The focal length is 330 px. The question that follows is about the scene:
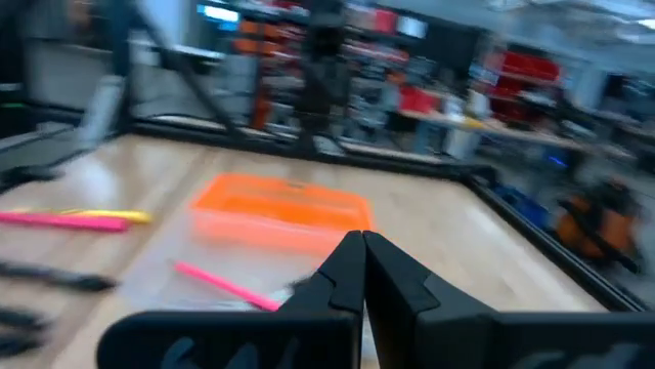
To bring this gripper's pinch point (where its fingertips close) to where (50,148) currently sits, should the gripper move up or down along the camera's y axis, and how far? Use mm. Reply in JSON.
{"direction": "up", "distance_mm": 80}

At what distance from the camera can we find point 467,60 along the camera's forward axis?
3.290 m

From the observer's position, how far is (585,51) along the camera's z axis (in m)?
3.236

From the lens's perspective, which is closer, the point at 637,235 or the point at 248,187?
the point at 248,187

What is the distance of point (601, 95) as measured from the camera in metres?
3.338

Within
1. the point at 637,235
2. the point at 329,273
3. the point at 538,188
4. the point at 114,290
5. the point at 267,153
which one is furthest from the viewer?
the point at 538,188

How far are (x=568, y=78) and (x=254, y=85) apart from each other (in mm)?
3146

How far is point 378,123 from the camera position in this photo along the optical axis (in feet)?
7.139

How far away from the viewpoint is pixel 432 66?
3295 mm

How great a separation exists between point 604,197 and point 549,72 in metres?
1.792

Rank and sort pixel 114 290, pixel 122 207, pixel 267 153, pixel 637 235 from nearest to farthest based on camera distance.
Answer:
pixel 114 290
pixel 122 207
pixel 267 153
pixel 637 235

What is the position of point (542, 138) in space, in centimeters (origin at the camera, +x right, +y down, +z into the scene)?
(146.4, -32.1, 225.4)

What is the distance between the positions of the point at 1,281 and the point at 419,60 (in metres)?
3.476

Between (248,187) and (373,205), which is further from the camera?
(373,205)

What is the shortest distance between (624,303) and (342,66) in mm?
453

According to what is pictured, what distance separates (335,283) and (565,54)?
417.1cm

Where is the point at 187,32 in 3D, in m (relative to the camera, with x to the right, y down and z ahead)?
(-1.335, -1.452, 3.120)

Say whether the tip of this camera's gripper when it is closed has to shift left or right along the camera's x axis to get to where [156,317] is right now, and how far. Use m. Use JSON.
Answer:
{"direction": "left", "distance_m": 0.029}

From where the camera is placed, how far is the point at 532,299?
0.378 meters

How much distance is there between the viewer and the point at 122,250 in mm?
342

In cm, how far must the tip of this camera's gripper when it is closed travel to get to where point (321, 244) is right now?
26.4

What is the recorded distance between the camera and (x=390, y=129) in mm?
2240

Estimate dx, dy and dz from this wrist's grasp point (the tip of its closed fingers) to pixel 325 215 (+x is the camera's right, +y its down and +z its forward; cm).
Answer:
(-1.5, 2.4, 36.4)

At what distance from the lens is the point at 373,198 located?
23.00 inches

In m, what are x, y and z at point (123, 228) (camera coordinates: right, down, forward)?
(-0.231, 0.047, 0.370)

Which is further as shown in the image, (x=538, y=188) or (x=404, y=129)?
(x=538, y=188)

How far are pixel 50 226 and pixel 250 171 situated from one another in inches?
12.00
